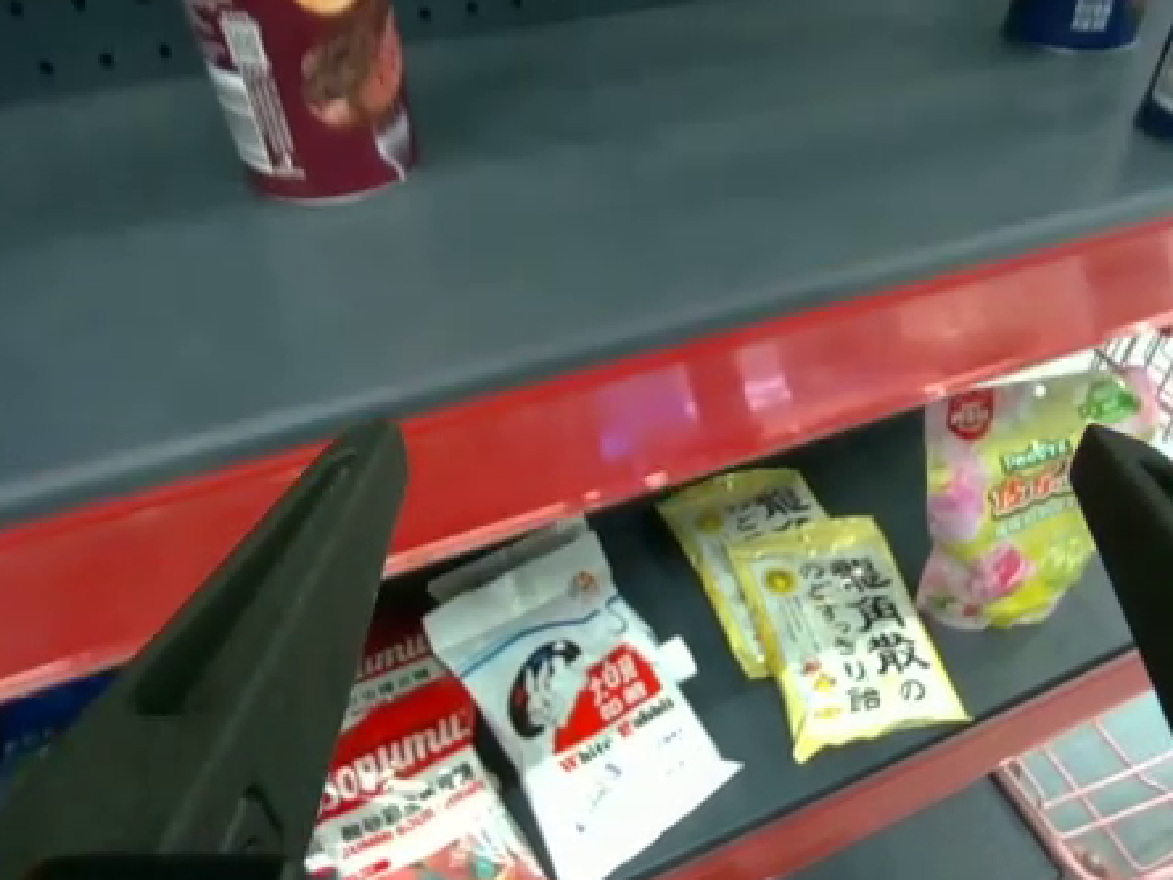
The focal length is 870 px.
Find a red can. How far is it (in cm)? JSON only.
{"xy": [302, 54], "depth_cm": 28.4}
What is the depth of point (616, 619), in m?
0.626
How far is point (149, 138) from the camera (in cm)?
36.9
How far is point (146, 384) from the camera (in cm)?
24.4
